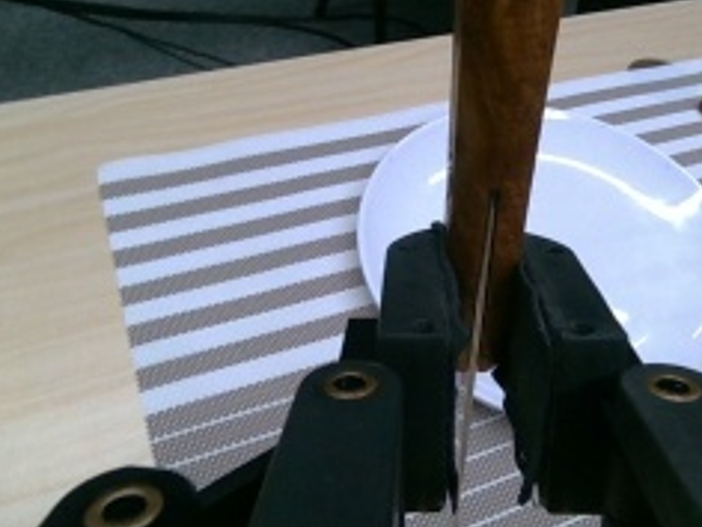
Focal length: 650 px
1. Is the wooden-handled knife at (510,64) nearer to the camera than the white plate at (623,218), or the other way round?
the wooden-handled knife
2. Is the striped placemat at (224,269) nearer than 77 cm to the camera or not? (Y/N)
Y
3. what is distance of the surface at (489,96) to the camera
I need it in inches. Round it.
3 in
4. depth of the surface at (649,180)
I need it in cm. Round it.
35 cm
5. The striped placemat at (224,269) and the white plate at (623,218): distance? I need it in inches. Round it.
8 in
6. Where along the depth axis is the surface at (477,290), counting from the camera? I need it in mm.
93 mm
